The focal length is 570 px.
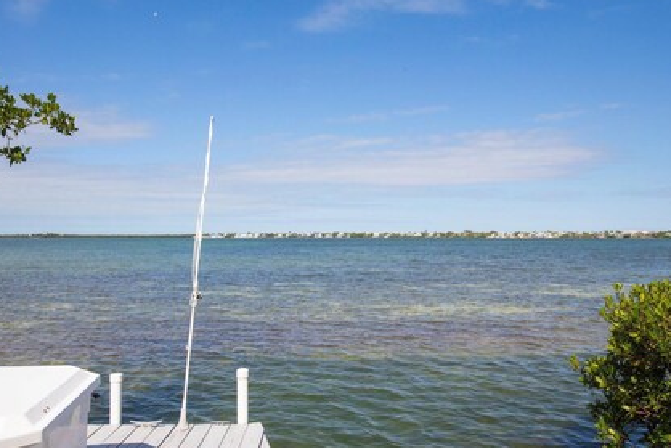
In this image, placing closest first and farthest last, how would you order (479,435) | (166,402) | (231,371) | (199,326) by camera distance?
(479,435) < (166,402) < (231,371) < (199,326)

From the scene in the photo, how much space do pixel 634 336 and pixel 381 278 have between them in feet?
162

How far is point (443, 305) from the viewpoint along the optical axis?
32.6 m

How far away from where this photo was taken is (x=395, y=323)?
86.1 ft

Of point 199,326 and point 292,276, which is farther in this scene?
point 292,276

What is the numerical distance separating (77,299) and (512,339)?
28698mm

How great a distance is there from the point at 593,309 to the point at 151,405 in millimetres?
24969

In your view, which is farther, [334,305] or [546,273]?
[546,273]

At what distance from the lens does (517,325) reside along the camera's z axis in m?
25.1

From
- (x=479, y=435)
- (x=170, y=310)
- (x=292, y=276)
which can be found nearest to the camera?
(x=479, y=435)

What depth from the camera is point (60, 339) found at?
76.1ft

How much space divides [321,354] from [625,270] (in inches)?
2271

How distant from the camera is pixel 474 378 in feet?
53.3

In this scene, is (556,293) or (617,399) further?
(556,293)

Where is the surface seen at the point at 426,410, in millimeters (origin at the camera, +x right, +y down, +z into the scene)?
(2167, 4451, 13437)

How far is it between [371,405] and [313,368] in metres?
4.07

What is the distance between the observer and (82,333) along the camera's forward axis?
24.5 metres

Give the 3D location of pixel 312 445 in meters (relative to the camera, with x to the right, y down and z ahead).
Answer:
(-0.46, 4.44, 11.32)

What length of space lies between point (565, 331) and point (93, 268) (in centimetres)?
6343

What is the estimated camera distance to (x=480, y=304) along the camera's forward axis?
33.0 metres

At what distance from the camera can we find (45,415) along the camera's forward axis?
5.10 metres

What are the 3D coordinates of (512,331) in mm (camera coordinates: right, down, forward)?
(7428, 4519, 23506)

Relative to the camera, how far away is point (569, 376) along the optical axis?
53.8 feet
